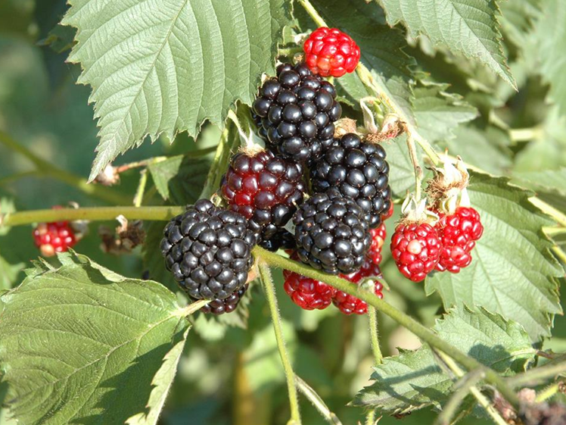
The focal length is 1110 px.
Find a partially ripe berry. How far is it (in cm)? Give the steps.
Location: (263, 190)
Edge pixels: (234, 155), (288, 221)
Apparent size = √((288 - 234)² + (221 - 155)²) = 85 px
Actual size ≈ 2.1 cm
Distance from the camera = focal length · actual size / apparent size = 1110 · 2.1 / 85 = 27.4 cm
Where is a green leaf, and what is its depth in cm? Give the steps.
Location: (429, 376)
Edge pixels: (353, 402), (521, 326)
Apparent size = √((521 - 353)² + (402 - 326)²) = 184 px
Actual size ≈ 4.7 cm
Distance from the camera = focal length · actual size / apparent size = 1110 · 4.7 / 184 = 28.4 cm
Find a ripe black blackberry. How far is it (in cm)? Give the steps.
Location: (296, 113)
Edge pixels: (287, 64), (306, 160)
Apparent size = √((306 - 287)² + (160 - 64)²) = 98 px
Actual size ≈ 2.5 cm
Distance from the camera = focal length · actual size / apparent size = 1110 · 2.5 / 98 = 28.3 cm
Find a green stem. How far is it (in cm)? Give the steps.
Location: (393, 315)
Edge pixels: (257, 247), (516, 397)
Apparent size = √((516 - 257)² + (397 - 247)²) = 299 px
Actual size ≈ 6.8 cm
Distance from the camera = focal length · actual size / apparent size = 1110 · 6.8 / 299 = 25.2 cm
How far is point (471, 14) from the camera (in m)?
0.293
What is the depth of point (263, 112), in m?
0.284
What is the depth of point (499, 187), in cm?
32.1
